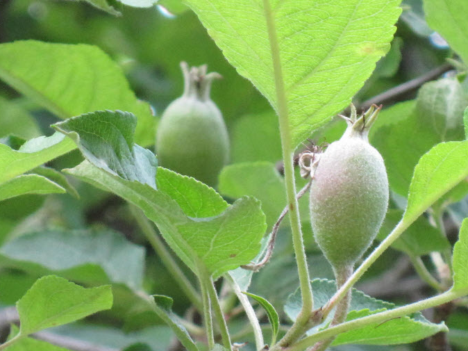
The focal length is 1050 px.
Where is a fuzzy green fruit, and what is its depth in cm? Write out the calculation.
Pixel: (349, 194)
Edge pixels: (339, 274), (353, 107)
Apparent span = √((353 - 339)² + (274 - 107)²) = 168 px
Real span ≈ 3.2 cm
Distance from the camera = focal length · real span / apparent span = 1050 · 3.2 / 168 = 20.0 cm
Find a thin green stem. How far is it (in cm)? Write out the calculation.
Pixel: (369, 322)
Edge pixels: (284, 349), (459, 294)
Apparent span = √((459 - 284)² + (349 - 294)²) = 183 px
Real span ≈ 3.5 cm
Distance from the camera = focal length · real span / apparent span = 1050 · 3.5 / 183 = 20.1 cm
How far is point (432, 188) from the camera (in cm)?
19.8
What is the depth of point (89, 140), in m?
0.182
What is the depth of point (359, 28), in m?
0.191
